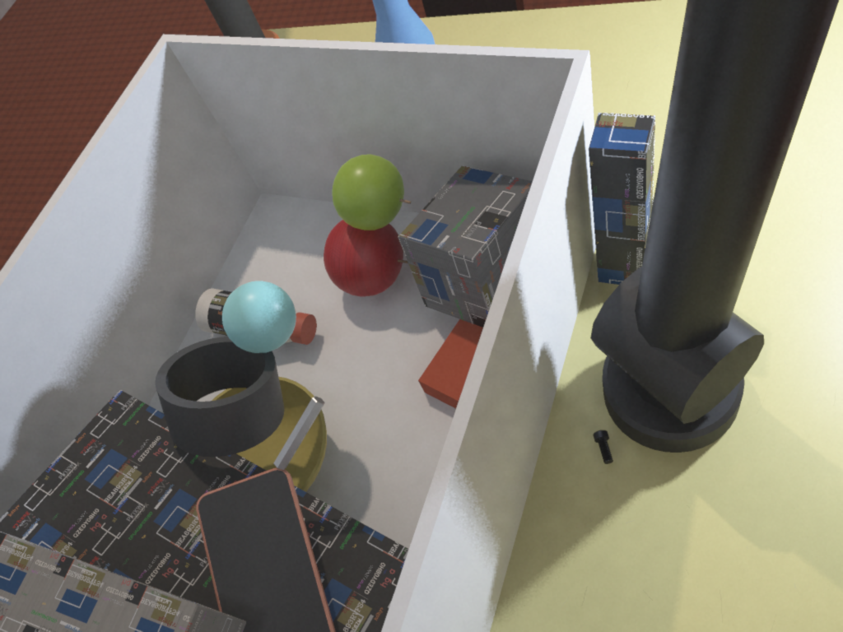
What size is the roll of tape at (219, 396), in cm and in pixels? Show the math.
Physical size ≈ 8.7 cm
Edge pixels: (163, 411), (279, 382)
Size in the image = √((279 - 163)² + (411 - 382)²) = 120 px
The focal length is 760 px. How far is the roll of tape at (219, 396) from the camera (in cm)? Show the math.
Distance from the camera = focal length × physical size / size in the image = 760 × 8.7 / 120 = 55.1 cm
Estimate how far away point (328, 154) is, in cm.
77.5
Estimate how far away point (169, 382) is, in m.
0.59
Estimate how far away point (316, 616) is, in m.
0.50
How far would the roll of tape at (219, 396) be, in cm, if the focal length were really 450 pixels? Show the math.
Distance from the camera = focal length × physical size / size in the image = 450 × 8.7 / 120 = 32.6 cm
